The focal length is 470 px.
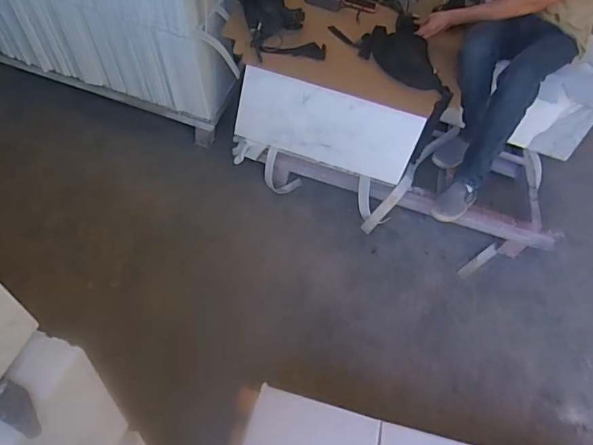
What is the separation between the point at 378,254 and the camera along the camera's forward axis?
1668mm

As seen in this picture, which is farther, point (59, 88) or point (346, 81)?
point (59, 88)

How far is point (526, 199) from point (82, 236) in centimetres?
153.5

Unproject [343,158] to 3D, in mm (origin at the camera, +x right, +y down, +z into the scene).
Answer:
(161, -219, 1621)

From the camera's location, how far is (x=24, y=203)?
1531mm

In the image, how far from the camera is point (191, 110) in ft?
5.444

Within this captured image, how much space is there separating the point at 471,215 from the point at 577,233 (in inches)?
25.25

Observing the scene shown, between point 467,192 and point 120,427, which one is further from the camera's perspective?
point 467,192

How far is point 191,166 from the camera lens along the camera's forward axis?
1.704m

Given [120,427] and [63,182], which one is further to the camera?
[63,182]

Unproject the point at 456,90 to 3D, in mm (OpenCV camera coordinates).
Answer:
(523, -430, 1546)

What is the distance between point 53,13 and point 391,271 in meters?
1.375

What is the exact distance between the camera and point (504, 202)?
1.812 meters

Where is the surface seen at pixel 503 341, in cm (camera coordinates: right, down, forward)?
(68.3, 39.2, 156.2)

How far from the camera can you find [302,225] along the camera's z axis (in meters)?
1.686

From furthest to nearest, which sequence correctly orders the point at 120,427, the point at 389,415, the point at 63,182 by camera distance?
the point at 63,182, the point at 389,415, the point at 120,427

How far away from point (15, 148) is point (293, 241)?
996 mm

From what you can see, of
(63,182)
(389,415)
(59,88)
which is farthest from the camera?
(59,88)

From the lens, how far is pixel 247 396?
1326 mm

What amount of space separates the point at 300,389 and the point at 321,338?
0.575 ft

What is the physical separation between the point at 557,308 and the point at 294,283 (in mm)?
958

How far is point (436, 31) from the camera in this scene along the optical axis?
60.93 inches

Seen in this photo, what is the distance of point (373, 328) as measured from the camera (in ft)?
5.079
